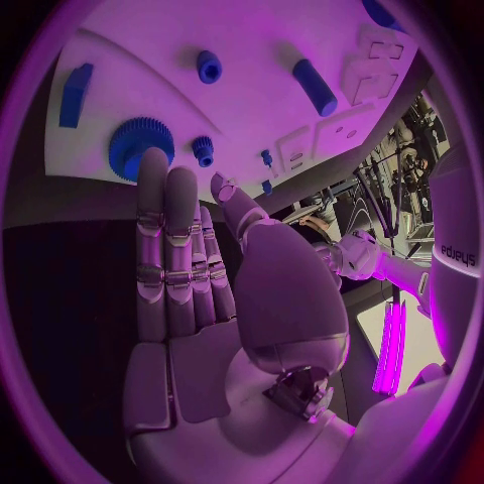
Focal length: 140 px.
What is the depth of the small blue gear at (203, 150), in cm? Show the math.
Real size ~ 2.6 cm
Endpoints: (199, 137), (208, 165)
Size in the image = sqrt((208 - 199)**2 + (165 - 137)**2) = 29 px
Depth = focal length * real size / size in the image = 140 * 2.6 / 29 = 12.6 cm
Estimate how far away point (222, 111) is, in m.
0.098
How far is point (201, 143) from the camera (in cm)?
12.0
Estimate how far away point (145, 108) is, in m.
0.069
